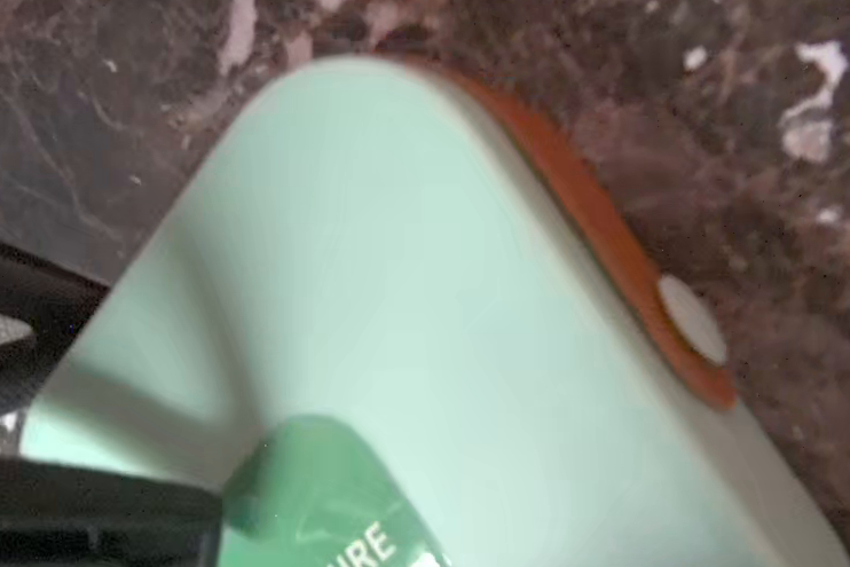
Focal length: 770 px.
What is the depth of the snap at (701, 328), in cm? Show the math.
Real size ≈ 1.3 cm
Opposite edges: (660, 279), (728, 360)
Size in pixels = √((728 − 660)² + (360 − 279)²) = 106 px
Depth = focal length × real size ÷ size in pixels = 770 × 1.3 ÷ 106 = 9.4 cm
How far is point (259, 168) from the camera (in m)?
0.10
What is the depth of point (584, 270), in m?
0.08
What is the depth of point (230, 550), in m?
0.11
